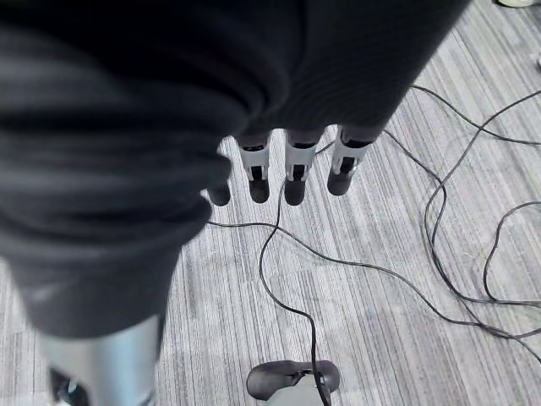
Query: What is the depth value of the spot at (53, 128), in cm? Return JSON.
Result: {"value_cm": 8.5}
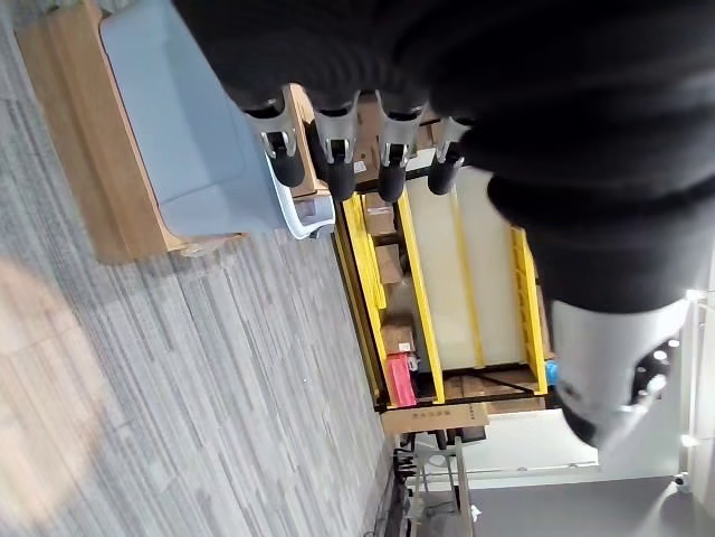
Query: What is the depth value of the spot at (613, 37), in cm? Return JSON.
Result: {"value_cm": 6.4}
